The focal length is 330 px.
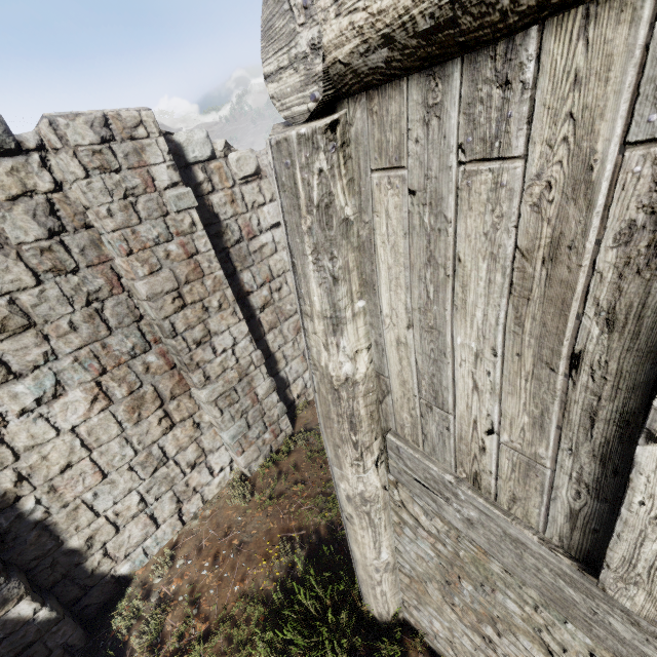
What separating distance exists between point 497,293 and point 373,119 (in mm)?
924

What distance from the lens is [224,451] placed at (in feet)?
21.1

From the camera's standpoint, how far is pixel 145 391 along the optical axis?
5.19 meters

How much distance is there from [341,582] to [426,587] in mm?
1808

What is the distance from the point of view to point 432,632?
11.0 feet

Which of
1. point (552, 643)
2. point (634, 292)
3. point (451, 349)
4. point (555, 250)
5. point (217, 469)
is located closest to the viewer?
point (634, 292)

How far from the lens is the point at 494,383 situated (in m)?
1.49

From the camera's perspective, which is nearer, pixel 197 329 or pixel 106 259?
pixel 106 259

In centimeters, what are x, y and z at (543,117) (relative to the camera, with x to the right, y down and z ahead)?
(63, -62, 96)

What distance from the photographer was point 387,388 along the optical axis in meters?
2.22

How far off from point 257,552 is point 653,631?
5022mm

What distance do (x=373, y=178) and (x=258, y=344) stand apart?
556cm

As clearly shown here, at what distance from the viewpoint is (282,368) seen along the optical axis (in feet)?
24.2

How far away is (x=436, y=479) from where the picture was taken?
2.07 meters

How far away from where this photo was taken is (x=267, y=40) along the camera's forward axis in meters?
1.63

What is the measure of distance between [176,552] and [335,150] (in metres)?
6.58

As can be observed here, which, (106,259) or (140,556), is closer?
(106,259)

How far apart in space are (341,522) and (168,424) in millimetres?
3235

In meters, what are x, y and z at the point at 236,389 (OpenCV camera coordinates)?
(-1.68, 1.12, 6.01)

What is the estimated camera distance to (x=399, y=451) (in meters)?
2.29

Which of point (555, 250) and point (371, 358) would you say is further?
point (371, 358)

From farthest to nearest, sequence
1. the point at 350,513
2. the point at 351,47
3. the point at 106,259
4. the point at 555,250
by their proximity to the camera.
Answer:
1. the point at 106,259
2. the point at 350,513
3. the point at 351,47
4. the point at 555,250

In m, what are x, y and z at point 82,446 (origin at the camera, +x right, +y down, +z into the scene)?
(-3.47, 1.66, 4.63)
